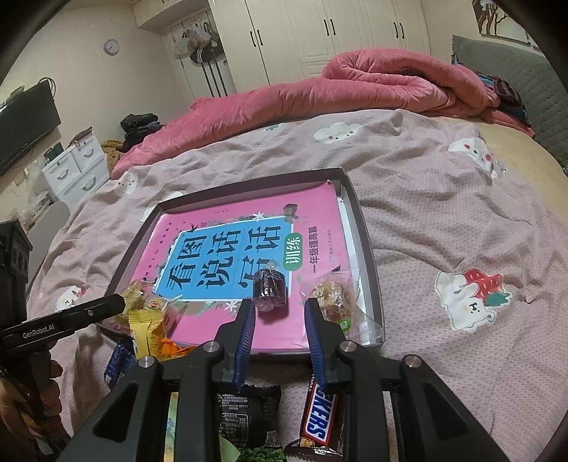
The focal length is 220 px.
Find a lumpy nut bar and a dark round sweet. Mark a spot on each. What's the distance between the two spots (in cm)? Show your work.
Lumpy nut bar: pixel (333, 298), depth ≈ 13.8 cm
Dark round sweet: pixel (269, 284), depth ≈ 17.4 cm
Gap across the image ≈ 4.4 cm
Depth gap = 17.4 - 13.8 = 3.6 cm
Total distance = sqrt(gap across the image^2 + depth gap^2) = sqrt(4.4^2 + 3.6^2) = 5.7 cm
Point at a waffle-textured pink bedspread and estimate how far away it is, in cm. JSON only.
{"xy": [443, 220], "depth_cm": 19.4}
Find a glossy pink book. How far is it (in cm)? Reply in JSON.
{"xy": [227, 248], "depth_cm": 24.8}
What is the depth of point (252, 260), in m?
0.23
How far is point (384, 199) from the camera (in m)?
0.22
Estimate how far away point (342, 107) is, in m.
0.55
